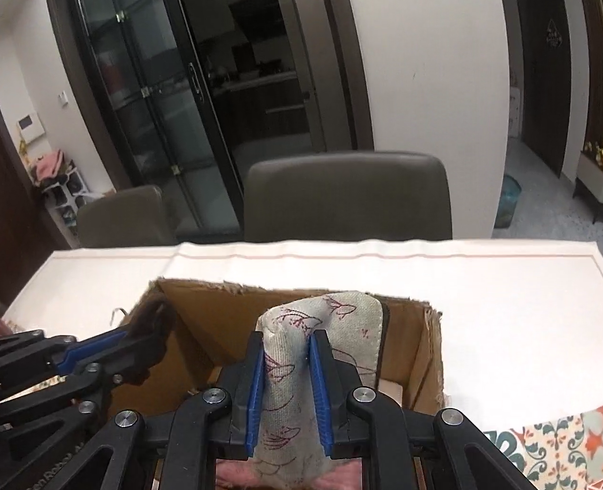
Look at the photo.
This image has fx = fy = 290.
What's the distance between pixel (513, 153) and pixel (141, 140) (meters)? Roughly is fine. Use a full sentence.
Pixel (513, 153) and pixel (141, 140) are 3.1 metres apart.
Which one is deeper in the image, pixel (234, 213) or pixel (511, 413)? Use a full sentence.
Measured from the camera, the farther of pixel (511, 413) and pixel (234, 213) is pixel (234, 213).
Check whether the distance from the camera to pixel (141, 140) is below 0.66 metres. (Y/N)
N
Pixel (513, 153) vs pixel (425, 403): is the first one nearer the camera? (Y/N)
N
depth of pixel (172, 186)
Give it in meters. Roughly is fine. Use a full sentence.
The distance from the camera to pixel (172, 186) is 1.7 metres.
